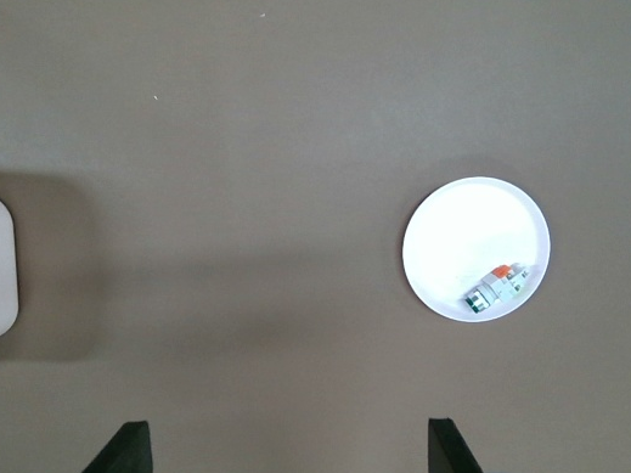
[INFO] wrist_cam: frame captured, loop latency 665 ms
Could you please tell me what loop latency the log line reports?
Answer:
The log line reports a loop latency of 665 ms.
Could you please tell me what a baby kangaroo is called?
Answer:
A baby kangaroo is called a joey.
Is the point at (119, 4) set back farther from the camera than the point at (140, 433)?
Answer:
yes
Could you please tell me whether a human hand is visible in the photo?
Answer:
No, there isn't one.
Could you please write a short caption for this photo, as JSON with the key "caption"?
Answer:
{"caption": "A small white, orange and green object on a round white plate, seen from above"}
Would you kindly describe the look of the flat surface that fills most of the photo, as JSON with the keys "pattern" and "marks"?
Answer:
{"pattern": "plain grey-brown", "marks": "a couple of tiny white specks and some soft shadows"}
